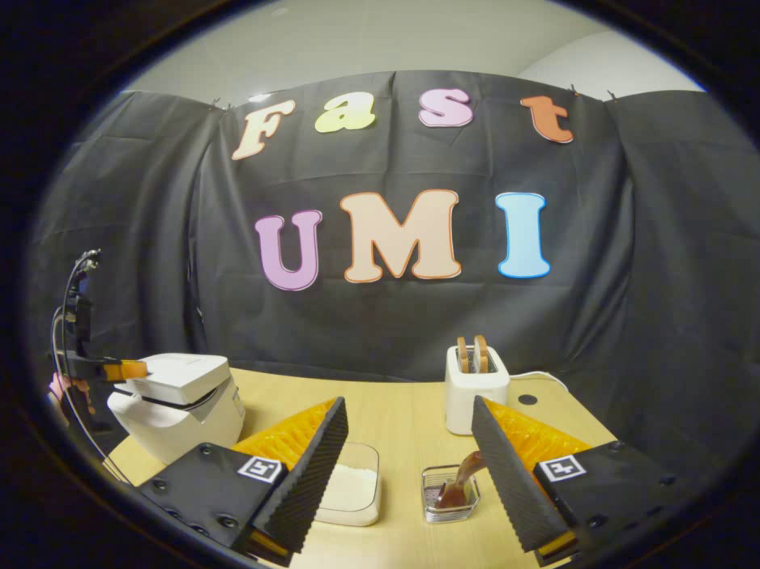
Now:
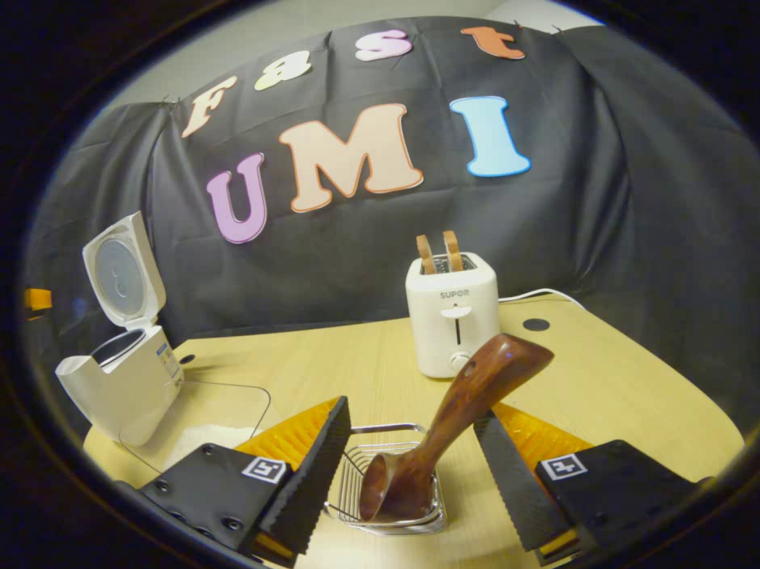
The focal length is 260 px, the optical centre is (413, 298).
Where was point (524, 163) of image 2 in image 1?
[545, 268]
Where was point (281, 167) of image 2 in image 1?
[338, 233]
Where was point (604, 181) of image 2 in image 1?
[607, 284]
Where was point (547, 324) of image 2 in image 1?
[535, 399]
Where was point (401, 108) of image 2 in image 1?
[454, 197]
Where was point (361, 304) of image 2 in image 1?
[390, 364]
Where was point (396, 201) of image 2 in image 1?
[435, 287]
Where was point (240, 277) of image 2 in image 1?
[279, 319]
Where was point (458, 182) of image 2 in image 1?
[488, 278]
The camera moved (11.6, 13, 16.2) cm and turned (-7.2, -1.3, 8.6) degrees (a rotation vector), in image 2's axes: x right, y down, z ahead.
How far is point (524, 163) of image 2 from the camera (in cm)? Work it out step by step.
Same point in image 1: (545, 268)
Lens distortion: too large to triangulate
Estimated depth ~ 54.3 cm
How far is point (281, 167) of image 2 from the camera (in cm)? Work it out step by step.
Same point in image 1: (338, 233)
Lens distortion: too large to triangulate
Estimated depth ~ 58.5 cm
